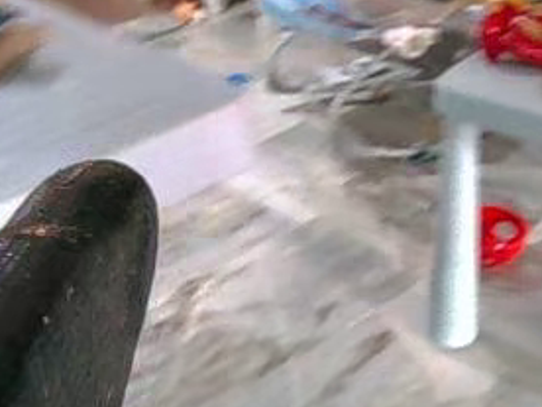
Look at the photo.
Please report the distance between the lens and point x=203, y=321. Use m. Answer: 1.412 m
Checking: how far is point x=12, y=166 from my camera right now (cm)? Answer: 40.7 cm
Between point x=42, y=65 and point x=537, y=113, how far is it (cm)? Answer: 62.3 cm
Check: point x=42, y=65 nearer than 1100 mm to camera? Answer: yep
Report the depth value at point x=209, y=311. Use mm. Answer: 1430 mm
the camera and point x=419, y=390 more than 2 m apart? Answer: nope
